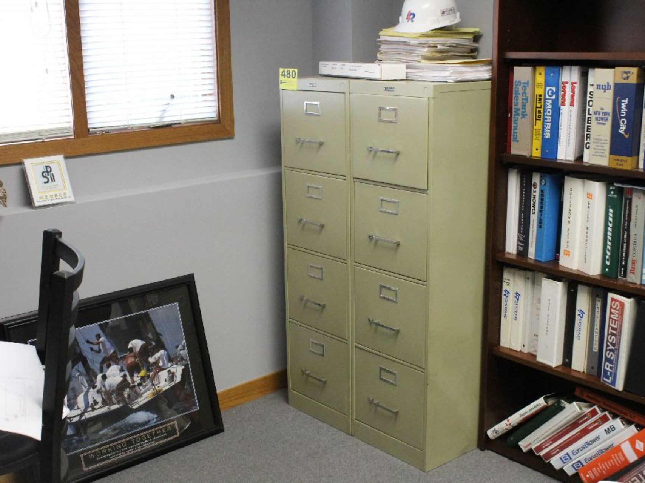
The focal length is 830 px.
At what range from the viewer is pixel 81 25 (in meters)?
2.66

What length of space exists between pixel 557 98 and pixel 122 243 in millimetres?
1466

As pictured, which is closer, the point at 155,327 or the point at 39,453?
the point at 39,453

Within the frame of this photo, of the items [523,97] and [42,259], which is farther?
[523,97]

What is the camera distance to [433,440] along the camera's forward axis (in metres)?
2.69

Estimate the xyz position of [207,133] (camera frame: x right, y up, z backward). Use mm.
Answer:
(-415, 390, -2994)

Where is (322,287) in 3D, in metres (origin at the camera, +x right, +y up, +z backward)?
(0.00, -0.16, -2.92)

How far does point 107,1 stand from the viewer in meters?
2.71

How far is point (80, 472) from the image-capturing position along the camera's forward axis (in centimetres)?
264

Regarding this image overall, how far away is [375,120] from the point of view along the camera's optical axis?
257 cm

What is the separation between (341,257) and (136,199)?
72cm

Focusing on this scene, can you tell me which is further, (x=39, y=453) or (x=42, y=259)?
(x=42, y=259)

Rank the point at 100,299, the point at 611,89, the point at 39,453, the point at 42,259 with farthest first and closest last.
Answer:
the point at 100,299 > the point at 611,89 > the point at 42,259 > the point at 39,453

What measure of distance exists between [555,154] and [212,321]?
1374mm

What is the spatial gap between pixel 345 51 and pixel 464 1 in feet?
1.62

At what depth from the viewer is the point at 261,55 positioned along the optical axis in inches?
122

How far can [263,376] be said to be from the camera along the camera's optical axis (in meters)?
3.28

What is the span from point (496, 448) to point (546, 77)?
125 centimetres

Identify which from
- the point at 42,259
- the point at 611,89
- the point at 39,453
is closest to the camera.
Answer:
the point at 39,453

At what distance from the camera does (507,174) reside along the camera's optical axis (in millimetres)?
2630

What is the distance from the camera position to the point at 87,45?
2.69 meters

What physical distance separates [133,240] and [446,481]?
1300mm

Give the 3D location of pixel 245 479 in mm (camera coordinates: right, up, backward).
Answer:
(-249, -765, -2668)
